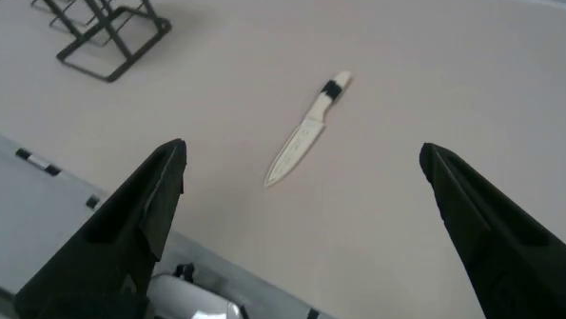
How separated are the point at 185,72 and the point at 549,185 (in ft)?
1.627

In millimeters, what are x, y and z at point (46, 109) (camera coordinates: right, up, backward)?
(-343, 72, -448)

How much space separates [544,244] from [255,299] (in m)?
0.280

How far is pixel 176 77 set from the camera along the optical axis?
1.551 feet

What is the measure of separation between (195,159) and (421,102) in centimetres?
31.3

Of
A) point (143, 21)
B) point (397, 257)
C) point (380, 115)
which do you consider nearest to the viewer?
point (397, 257)

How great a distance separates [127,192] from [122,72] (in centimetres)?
45.9

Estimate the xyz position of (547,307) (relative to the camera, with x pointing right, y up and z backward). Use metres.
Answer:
(0.056, -0.031, -0.066)

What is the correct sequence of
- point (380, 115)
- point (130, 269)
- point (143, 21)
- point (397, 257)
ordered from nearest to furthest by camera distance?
point (130, 269)
point (397, 257)
point (380, 115)
point (143, 21)

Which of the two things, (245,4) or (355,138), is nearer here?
(355,138)

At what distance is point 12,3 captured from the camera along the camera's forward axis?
58.9cm

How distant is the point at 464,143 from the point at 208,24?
440 mm

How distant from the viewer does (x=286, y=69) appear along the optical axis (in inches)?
18.70

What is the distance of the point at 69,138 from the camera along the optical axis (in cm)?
42.1

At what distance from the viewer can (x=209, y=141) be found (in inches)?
16.24

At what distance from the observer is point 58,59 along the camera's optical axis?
50.1 cm

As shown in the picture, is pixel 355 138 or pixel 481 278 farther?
pixel 355 138

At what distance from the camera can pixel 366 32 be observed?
1.680 feet

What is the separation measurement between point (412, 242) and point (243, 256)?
18.1cm

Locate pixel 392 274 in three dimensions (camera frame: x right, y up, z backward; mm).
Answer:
(111, -117, -315)

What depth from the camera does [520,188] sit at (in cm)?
35.2

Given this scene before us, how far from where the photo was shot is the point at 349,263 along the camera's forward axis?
1.061ft

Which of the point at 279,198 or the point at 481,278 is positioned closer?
the point at 481,278
